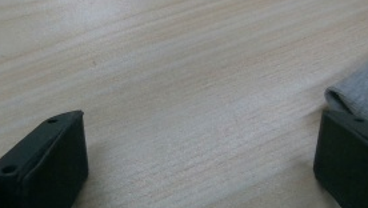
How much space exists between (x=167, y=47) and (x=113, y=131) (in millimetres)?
44

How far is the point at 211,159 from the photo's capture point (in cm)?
10.4

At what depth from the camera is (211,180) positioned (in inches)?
3.95

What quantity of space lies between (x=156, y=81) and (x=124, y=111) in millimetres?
18

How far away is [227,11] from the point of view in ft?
0.454

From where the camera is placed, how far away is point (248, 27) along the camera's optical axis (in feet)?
0.440

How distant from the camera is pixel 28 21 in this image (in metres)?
0.133

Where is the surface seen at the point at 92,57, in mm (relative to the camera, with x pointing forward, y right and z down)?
(123, -39, -20)

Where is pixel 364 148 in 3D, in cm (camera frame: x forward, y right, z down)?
(7.0, 4.4, 1.1)

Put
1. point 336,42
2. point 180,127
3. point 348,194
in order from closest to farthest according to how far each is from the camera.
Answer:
1. point 348,194
2. point 180,127
3. point 336,42

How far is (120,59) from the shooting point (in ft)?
0.405

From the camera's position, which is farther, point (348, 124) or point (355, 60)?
point (355, 60)

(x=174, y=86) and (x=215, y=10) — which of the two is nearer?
(x=174, y=86)

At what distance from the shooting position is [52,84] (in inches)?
4.60

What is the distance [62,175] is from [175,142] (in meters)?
0.044

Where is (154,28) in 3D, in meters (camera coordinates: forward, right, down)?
(0.132, -0.014, -0.034)

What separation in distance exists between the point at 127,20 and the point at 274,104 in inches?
2.97

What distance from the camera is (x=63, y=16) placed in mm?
135

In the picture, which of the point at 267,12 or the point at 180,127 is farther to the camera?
the point at 267,12

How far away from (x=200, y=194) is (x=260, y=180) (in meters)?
0.022

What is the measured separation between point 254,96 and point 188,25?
45mm

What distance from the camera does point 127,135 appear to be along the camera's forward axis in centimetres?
10.7

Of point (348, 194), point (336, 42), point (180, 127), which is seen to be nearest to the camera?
point (348, 194)
